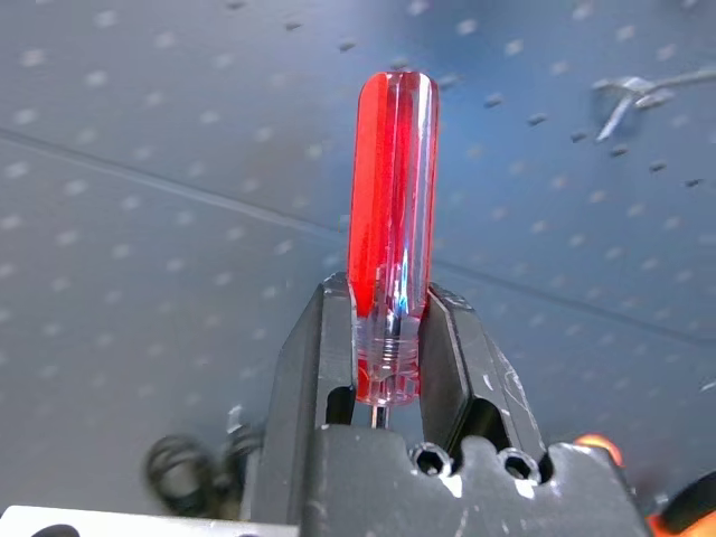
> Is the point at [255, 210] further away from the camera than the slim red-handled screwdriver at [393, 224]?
Yes
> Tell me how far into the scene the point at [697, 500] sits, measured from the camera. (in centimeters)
26.7cm
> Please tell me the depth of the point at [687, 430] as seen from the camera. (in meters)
0.267m
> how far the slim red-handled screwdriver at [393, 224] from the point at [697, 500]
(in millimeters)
291mm
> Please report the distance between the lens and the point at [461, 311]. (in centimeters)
10.4cm
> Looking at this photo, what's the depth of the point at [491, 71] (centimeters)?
20.5cm
